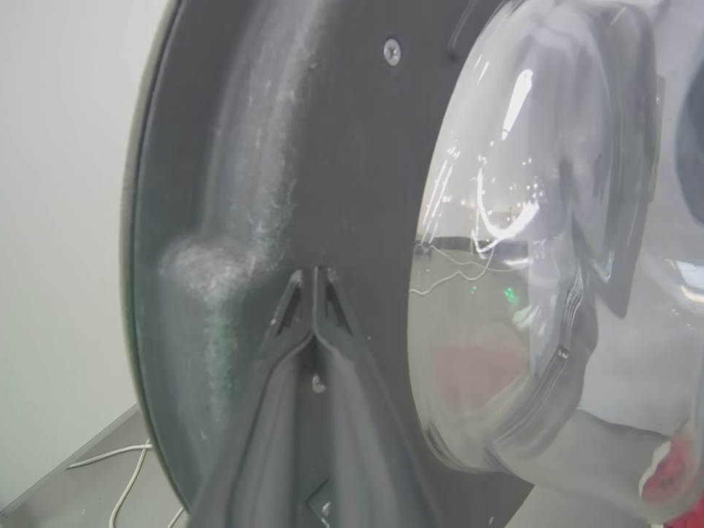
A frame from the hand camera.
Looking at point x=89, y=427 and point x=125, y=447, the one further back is point x=125, y=447.
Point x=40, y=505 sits 0.722 metres from the camera.
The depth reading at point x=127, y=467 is 0.789 metres.
